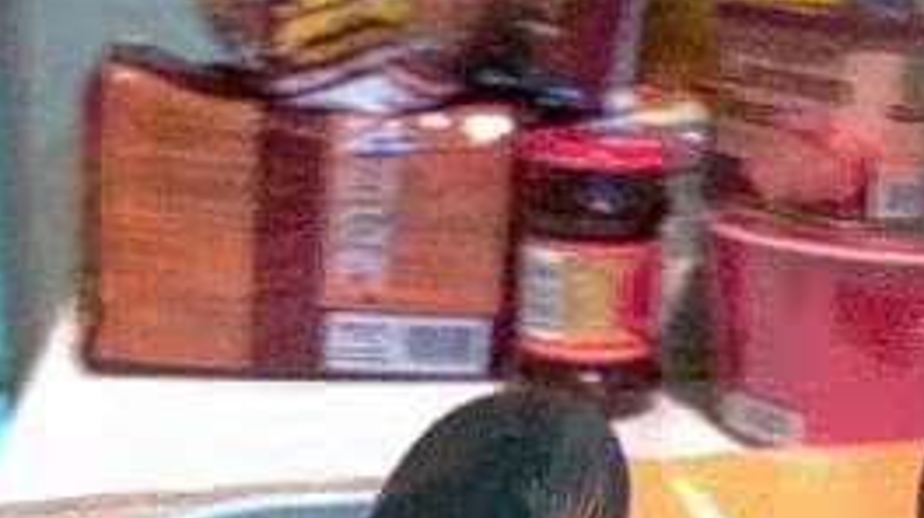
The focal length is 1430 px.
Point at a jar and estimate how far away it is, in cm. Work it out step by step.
Pixel: (586, 187)
Opposite edges: (516, 266), (659, 277)
Apparent size = √((659 - 516)² + (277 - 266)²) = 143 px
Real size ≈ 5.4 cm
Depth = focal length · real size / apparent size = 1430 · 5.4 / 143 = 54.0 cm
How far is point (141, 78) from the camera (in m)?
0.522
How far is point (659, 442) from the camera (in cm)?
52.9
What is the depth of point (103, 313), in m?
0.538
